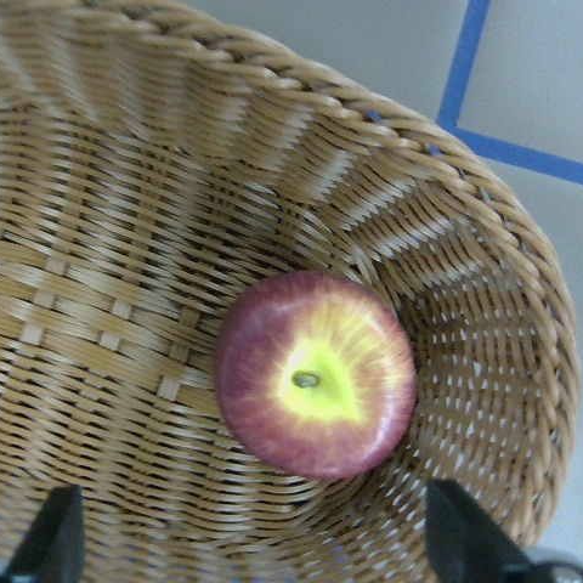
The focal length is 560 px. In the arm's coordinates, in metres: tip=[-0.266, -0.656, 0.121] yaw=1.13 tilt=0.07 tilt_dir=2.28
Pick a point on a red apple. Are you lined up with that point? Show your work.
Red apple: at (316, 363)
Going straight down, the gripper lands at: (237, 444)
Error right in the picture ~ 0.027 m
Error up in the picture ~ 0.032 m
Picture right, in the arm's axes = (cos(yaw), sin(yaw)) = (cos(1.13), sin(1.13)) = (0.427, 0.904)
Picture up, in the arm's axes = (-sin(yaw), cos(yaw)) = (-0.904, 0.427)
Move = error right * picture right + error up * picture up = 0.027 * (0.427, 0.904) + 0.032 * (-0.904, 0.427) = (-0.017, 0.038) m
Goal = tip + move = (-0.266, -0.656) + (-0.017, 0.038) = (-0.283, -0.618) m
Length of the move = sqrt((-0.017)**2 + 0.038**2) = 0.042 m
Lined up (within 0.02 m)? 0.042 >= 0.02, so no
